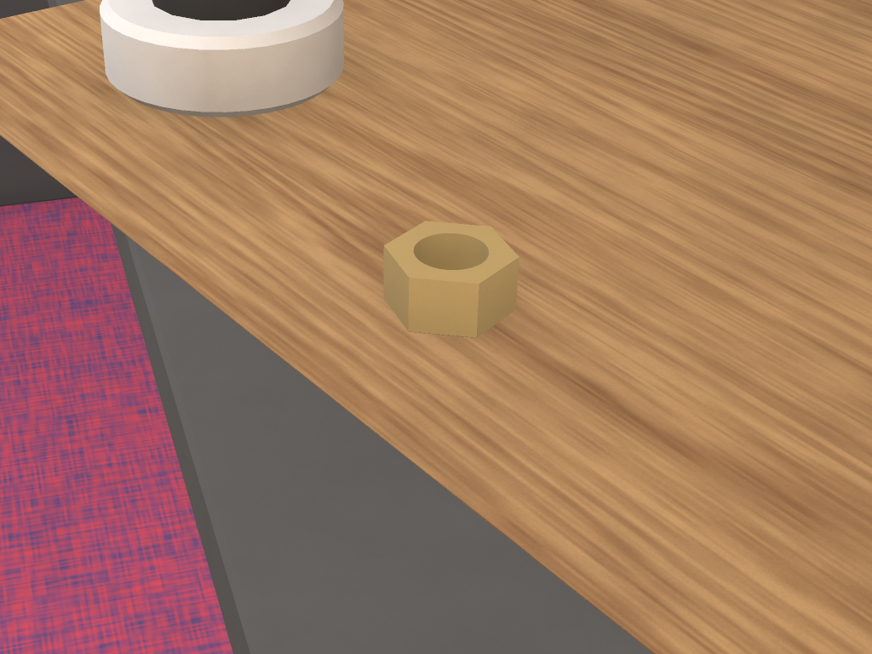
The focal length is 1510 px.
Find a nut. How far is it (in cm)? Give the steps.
Location: (450, 291)
Edges: (383, 273), (517, 284)
Size in the image = sqrt((517 - 383)^2 + (284 - 273)^2) = 134 px
True size ≈ 4.4 cm
Depth = focal length * true size / size in the image = 1510 * 4.4 / 134 = 49.6 cm
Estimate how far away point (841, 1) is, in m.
0.76
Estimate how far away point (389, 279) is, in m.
0.50
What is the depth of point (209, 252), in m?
0.53
